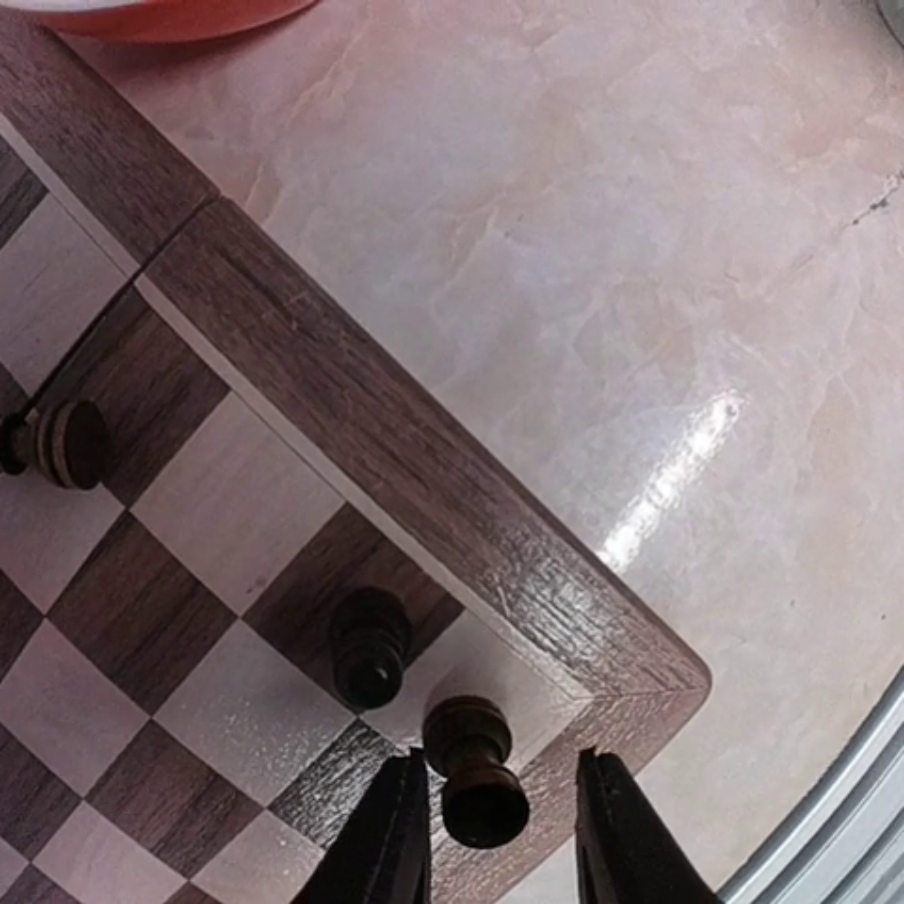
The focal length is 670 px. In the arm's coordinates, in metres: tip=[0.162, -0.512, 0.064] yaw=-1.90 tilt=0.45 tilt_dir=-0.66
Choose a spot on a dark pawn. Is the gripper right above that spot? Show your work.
Dark pawn: at (371, 629)
Where the gripper would land: (501, 782)
Gap right in the image ≈ -0.019 m
Gap up in the image ≈ 0.022 m
Image right, in the arm's axes = (cos(yaw), sin(yaw)) = (cos(-1.90), sin(-1.90)) = (-0.323, -0.946)
Image up, in the arm's axes = (-sin(yaw), cos(yaw)) = (0.946, -0.323)
Move = gap right × image right + gap up × image up = -0.019 × (-0.323, -0.946) + 0.022 × (0.946, -0.323) = (0.027, 0.011) m
New position = tip + move = (0.162, -0.512) + (0.027, 0.011) = (0.189, -0.501) m
Distance to move = √(0.027² + 0.011²) = 0.029 m
Lined up (within 0.02 m)? 0.029 ≥ 0.02, so no
